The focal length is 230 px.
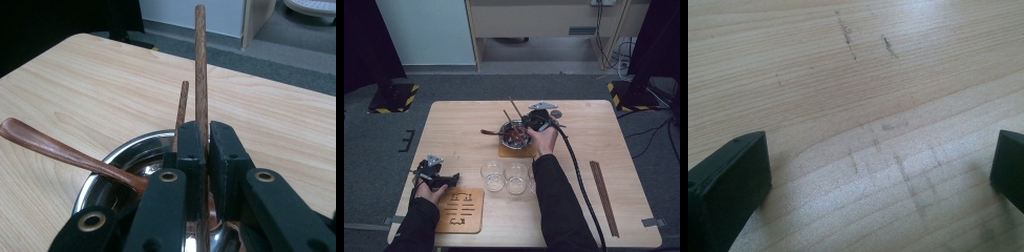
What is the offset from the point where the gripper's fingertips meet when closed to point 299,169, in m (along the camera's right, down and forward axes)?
(0.111, 0.036, 0.100)

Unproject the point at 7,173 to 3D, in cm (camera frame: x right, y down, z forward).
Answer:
(-17.5, 5.3, 26.2)

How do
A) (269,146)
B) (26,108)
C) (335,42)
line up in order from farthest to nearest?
(335,42) > (26,108) > (269,146)

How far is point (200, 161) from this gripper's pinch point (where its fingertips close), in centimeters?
3.5

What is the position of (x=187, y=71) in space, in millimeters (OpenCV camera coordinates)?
(30, -81, 340)

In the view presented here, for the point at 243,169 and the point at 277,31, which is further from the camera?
the point at 277,31

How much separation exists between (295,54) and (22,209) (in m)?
1.470

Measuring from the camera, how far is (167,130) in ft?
0.663

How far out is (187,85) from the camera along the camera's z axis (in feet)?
0.751

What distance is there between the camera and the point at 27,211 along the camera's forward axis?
0.228 metres

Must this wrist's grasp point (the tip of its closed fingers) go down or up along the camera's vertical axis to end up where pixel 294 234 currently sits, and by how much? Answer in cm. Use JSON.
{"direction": "down", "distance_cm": 1.7}

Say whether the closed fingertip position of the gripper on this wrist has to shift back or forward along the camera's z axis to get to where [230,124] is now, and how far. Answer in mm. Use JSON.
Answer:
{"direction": "forward", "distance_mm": 150}

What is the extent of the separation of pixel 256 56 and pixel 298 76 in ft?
0.922

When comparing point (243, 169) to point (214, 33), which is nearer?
point (243, 169)

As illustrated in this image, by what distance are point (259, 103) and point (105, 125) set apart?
0.194 m

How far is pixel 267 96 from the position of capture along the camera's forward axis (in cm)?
28.3

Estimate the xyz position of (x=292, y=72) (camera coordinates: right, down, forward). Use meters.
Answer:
(0.674, -0.287, 1.183)

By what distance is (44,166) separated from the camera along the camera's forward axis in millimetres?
261

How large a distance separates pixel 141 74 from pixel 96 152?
144 millimetres

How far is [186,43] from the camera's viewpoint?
153.3 centimetres

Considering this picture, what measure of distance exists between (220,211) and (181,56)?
144.1 cm

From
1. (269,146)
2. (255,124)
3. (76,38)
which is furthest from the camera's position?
(76,38)

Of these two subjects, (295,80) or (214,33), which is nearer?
(295,80)

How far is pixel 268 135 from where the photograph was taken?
9.57 inches

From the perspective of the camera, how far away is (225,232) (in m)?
0.175

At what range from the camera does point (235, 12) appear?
128.3 centimetres

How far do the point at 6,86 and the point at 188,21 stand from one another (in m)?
1.365
